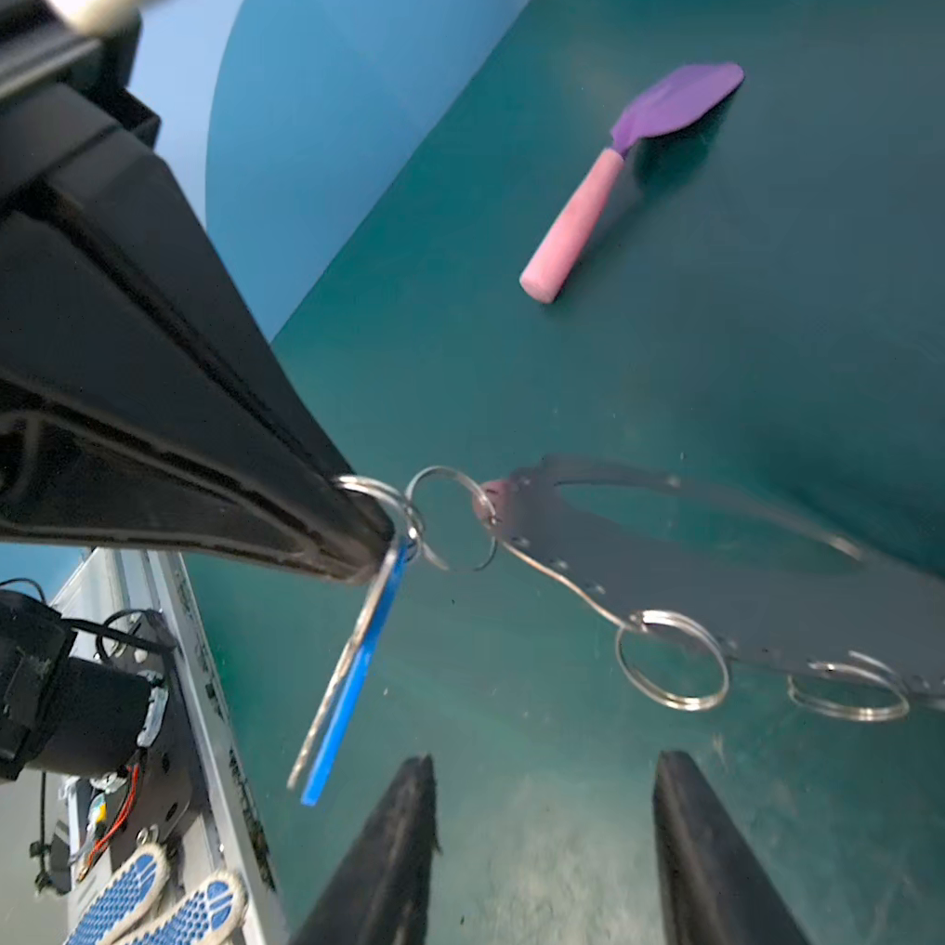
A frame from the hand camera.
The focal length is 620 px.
If the photo were cut vertically halfway between the pink handle at column 546, row 271 and the purple shovel at column 695, row 85, would the purple shovel at column 695, row 85 be on the left or right piece?
Right

To make the pink handle at column 546, row 271 bump the purple shovel at column 695, row 85 by a sideways shove, should the shove go leftward or rightward, as the camera sees it?
Rightward

